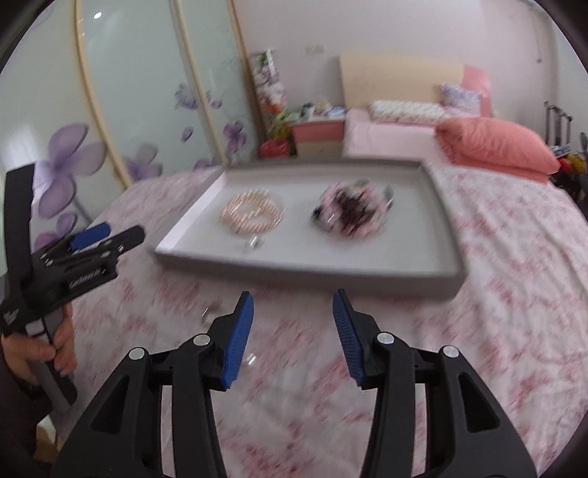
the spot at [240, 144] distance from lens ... 182.8 centimeters
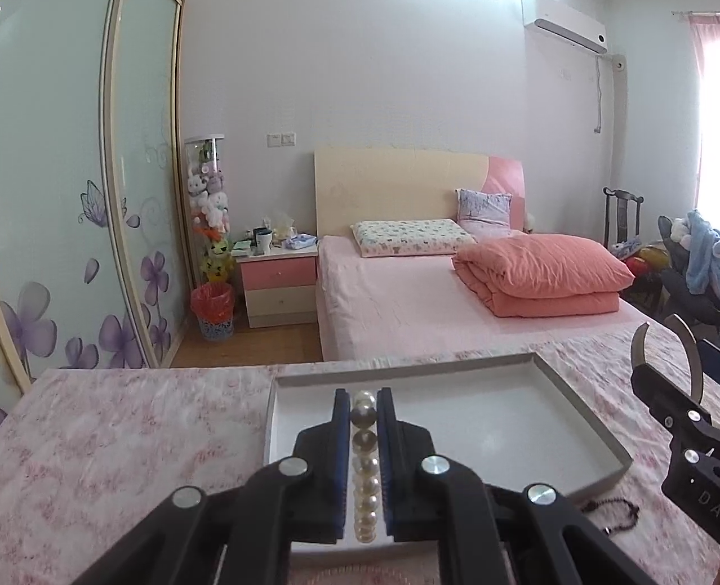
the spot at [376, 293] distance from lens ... 142.0 centimeters
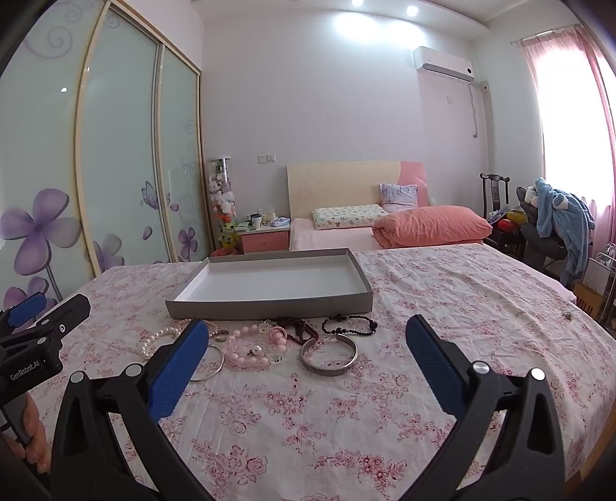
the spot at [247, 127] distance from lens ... 215.0 centimeters
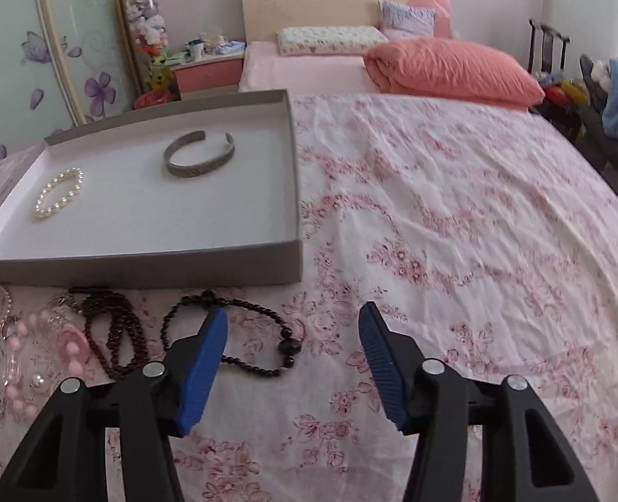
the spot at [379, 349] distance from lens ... 9.5 centimeters
